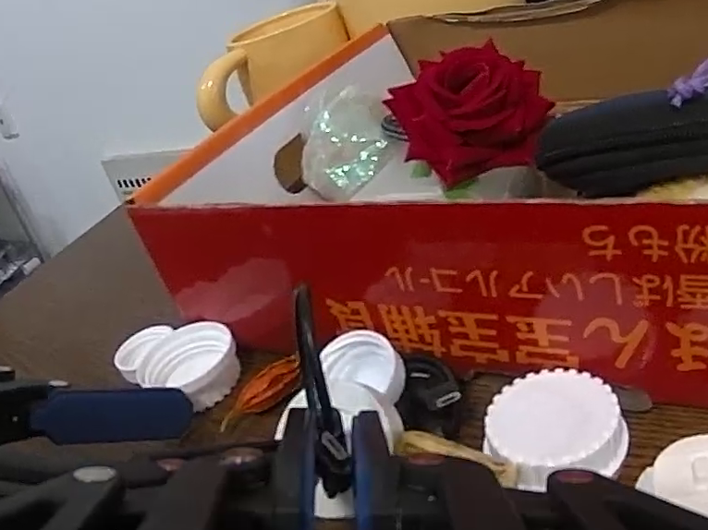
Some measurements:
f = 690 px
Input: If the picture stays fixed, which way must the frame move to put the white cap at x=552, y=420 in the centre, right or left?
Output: right
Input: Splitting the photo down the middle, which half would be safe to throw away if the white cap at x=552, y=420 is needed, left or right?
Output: left
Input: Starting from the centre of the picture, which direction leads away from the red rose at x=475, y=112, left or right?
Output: left
